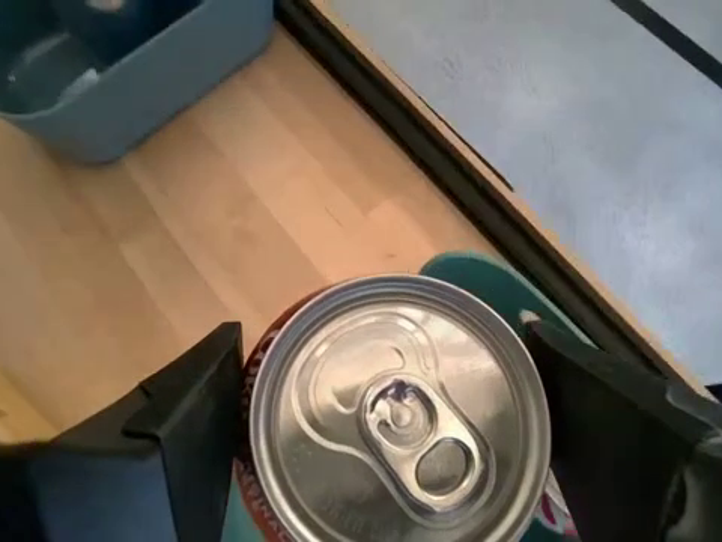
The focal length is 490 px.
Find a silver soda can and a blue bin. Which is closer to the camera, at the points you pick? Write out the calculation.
Silver soda can: pixel (397, 453), depth: about 8.1 cm
Blue bin: pixel (89, 106), depth: about 27.1 cm
Compare the depths: 8.1 < 27.1
Answer: silver soda can
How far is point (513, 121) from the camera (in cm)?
131.2
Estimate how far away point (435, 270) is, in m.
0.235
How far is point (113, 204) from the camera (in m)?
0.333
